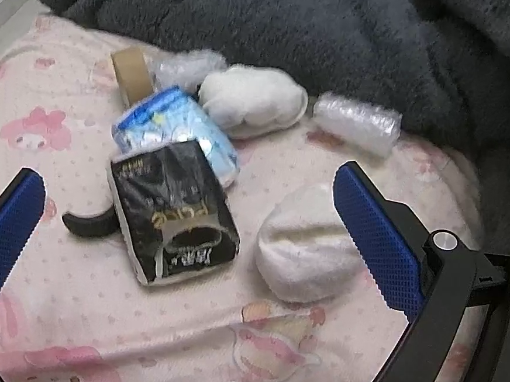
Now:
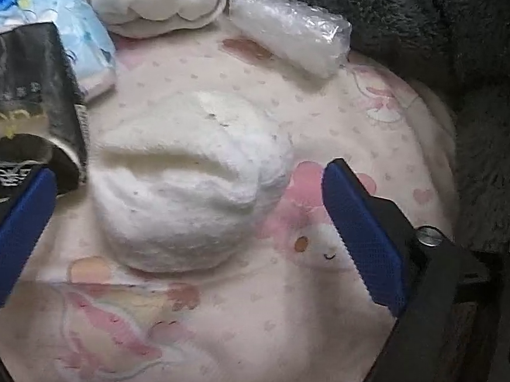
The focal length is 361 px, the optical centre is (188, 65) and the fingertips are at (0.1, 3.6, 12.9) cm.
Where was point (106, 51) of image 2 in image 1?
[232, 155]
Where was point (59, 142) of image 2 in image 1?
[223, 228]
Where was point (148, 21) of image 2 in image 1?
[254, 127]
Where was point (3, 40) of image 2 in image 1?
[159, 155]
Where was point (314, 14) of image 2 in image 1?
[377, 113]
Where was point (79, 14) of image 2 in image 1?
[206, 128]
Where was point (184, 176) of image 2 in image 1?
[330, 238]
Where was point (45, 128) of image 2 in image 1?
[216, 221]
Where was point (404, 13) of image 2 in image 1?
[438, 102]
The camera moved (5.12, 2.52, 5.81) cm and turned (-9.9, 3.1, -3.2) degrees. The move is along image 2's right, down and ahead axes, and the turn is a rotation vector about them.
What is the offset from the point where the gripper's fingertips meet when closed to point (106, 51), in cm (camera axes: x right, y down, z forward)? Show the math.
In image 1: (232, 155)
Lens distortion: small
Corrected for the turn = (232, 155) rotated by (9.9, -3.1, 3.2) degrees = (208, 92)
Disparity in x = 208 − 106 = 102 px
Pixels from centre = 208 − 188 = 20 px
Depth = (focal length × move right − pixels from centre × move ahead) / disparity = (361 × 5.12 − 20 × 5.81) / 102 = (1848.32 − 116.2) / 102 = 1732.12 / 102 = 17.0 cm
Right of the camera = (x − centre x) × depth / focal length = (106 − 188) × 17.0 / 361 = -3.9 cm
Down from the camera = (y − centre y) × depth / focal length = (51 − 65) × 17.0 / 361 = -0.7 cm
Offset = (right, down, depth) − fingertips = (-3.9, -0.7, 17.0) − (0.1, 3.6, 12.9) = (-4.0, -4.3, 4.1) cm
Between the fingers? no
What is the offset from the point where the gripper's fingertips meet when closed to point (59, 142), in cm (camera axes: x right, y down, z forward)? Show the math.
In image 1: (223, 228)
Lens distortion: too large to triangulate
Depth by eye ≈ 12.2 cm
Right of the camera ≈ -4.6 cm
Down from the camera ≈ 2.8 cm
Offset = (right, down, depth) − fingertips = (-4.6, 2.8, 12.2) − (0.1, 3.6, 12.9) = (-4.7, -0.8, -0.7) cm
Between the fingers? maybe
